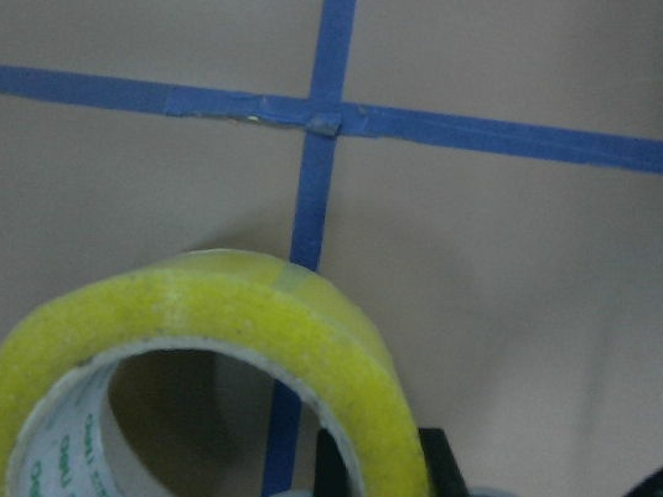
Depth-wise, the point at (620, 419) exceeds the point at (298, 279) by 2.9 centimeters.
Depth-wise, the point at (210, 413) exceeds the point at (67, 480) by 4.4 centimeters.
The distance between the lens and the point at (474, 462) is 18.7 centimeters.
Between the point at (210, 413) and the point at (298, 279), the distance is 6.8 centimeters.
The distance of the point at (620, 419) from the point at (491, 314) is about 5.4 centimeters.
